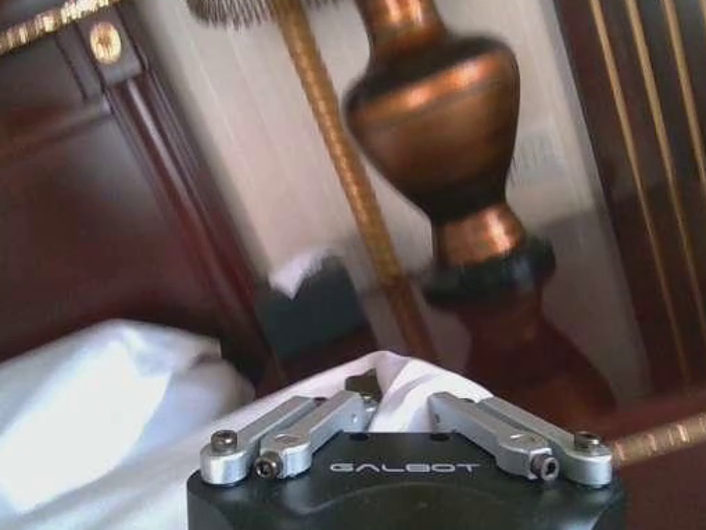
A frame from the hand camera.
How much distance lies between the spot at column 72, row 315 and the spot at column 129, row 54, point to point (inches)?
16 inches.
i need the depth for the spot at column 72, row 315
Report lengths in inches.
35 inches.
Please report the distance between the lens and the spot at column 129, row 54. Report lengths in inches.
29 inches.
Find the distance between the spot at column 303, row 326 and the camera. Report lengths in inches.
30 inches.
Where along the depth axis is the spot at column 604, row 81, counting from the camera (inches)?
32 inches.
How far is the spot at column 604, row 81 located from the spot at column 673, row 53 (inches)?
4 inches.
